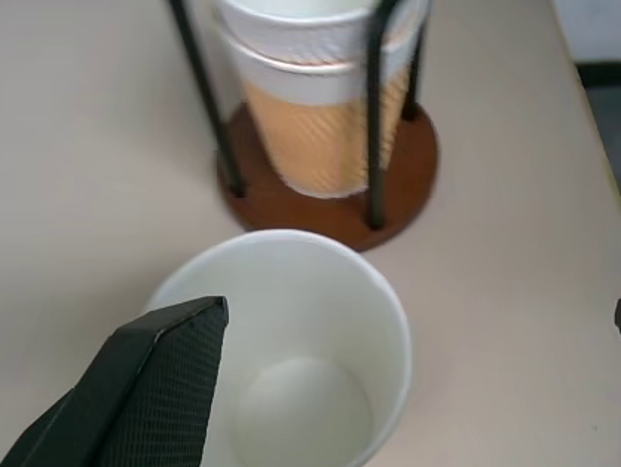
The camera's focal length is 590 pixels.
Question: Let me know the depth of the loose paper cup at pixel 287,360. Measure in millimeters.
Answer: Approx. 228 millimeters.

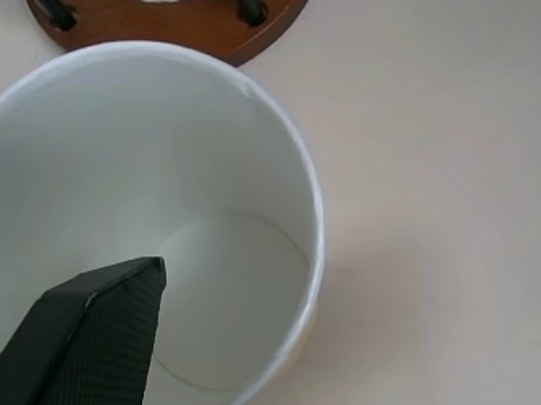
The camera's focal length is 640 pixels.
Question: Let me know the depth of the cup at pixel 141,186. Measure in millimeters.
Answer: Approx. 168 millimeters.

